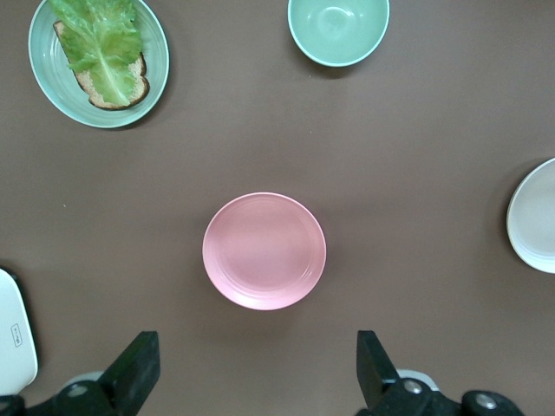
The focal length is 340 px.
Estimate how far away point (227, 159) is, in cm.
53.2
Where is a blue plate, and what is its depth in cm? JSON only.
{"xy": [56, 80], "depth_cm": 49.6}
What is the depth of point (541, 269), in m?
0.54
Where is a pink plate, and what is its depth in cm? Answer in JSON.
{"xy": [264, 243], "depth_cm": 55.8}
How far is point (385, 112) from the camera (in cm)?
51.7
